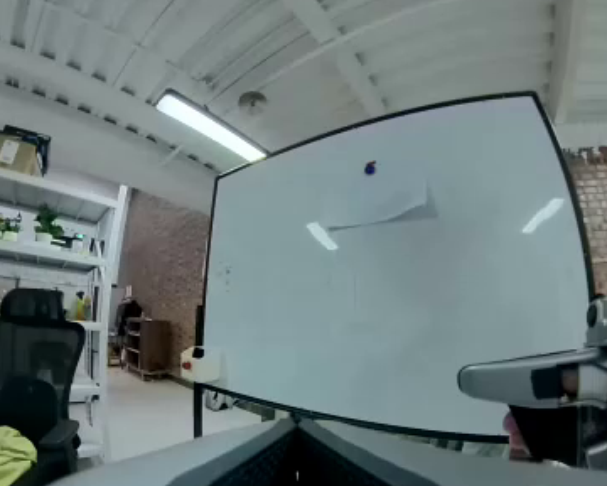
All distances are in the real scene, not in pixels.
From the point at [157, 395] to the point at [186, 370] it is 317.3 cm.
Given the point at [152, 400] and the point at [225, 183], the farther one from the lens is the point at [152, 400].
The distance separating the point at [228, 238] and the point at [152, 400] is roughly 321.8 cm.
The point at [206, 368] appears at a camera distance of 75.5 cm.
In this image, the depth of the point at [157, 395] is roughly 285.5 cm.
